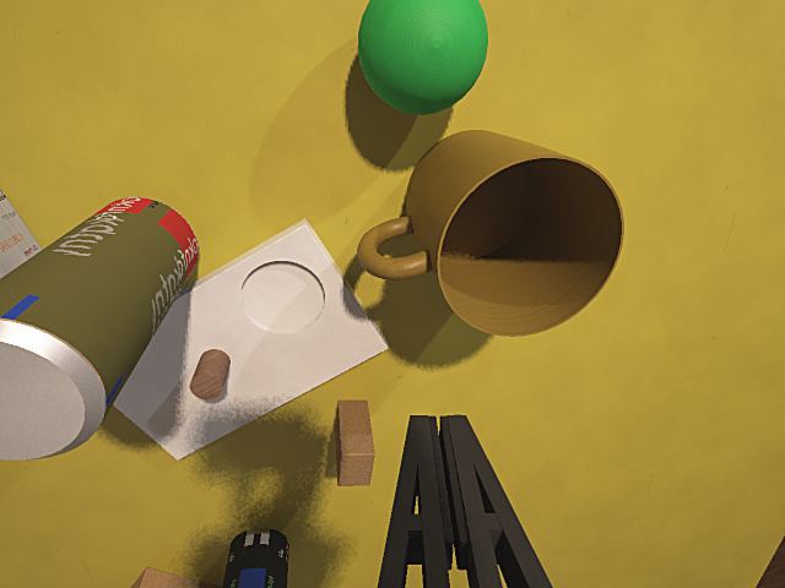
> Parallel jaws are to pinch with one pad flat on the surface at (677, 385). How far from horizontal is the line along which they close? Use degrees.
90 deg
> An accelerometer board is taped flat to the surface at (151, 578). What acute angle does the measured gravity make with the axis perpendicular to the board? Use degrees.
89 deg
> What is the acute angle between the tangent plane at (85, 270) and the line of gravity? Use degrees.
0 deg
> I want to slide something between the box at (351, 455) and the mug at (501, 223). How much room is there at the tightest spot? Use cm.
12 centimeters
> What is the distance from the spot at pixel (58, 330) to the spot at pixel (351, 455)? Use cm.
18 centimeters
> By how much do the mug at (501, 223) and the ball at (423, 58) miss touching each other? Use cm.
2 centimeters
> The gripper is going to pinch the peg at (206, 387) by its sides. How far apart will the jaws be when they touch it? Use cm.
2 centimeters
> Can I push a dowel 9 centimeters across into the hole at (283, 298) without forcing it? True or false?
False
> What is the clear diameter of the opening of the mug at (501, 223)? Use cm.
8 centimeters
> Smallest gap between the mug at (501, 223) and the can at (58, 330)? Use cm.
8 centimeters
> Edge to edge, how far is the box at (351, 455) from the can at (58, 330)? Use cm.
13 centimeters
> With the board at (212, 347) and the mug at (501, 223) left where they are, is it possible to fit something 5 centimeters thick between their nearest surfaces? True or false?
False
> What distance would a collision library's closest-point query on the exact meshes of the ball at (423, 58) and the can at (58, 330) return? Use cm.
12 centimeters
